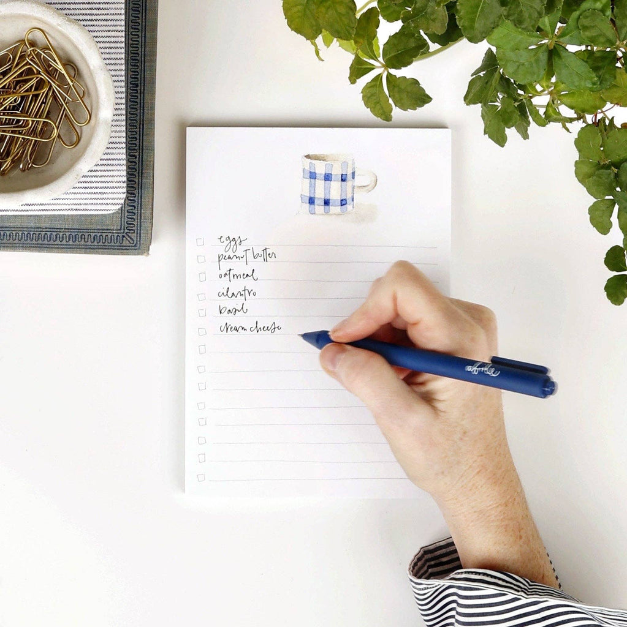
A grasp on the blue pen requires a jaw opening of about 0.009 m.
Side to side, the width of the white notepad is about 0.136 m.
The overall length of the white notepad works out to 0.195 m.
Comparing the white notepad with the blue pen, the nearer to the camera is the blue pen.
